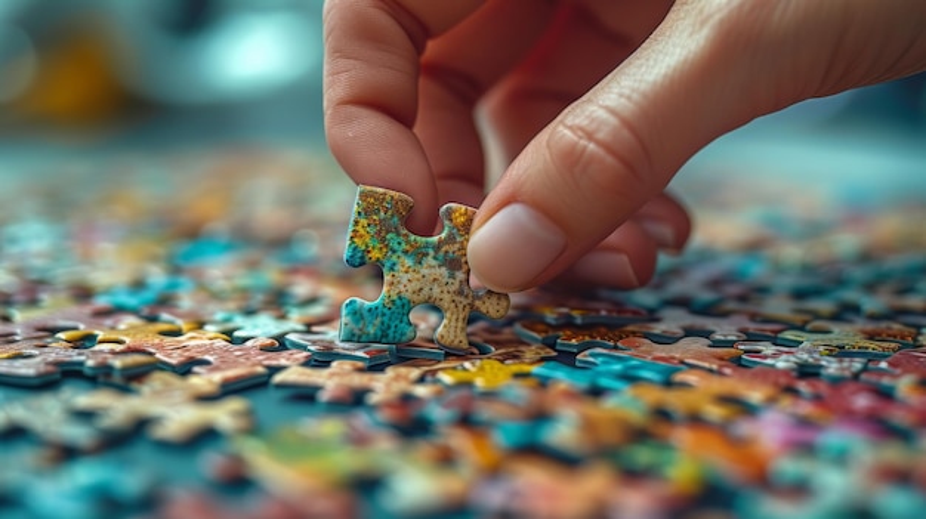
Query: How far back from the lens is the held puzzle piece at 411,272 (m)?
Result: 0.147 metres
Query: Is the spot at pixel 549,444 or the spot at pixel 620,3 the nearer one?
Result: The spot at pixel 549,444
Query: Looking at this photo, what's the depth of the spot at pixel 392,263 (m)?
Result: 0.146 metres
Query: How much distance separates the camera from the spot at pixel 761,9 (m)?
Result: 0.134 metres
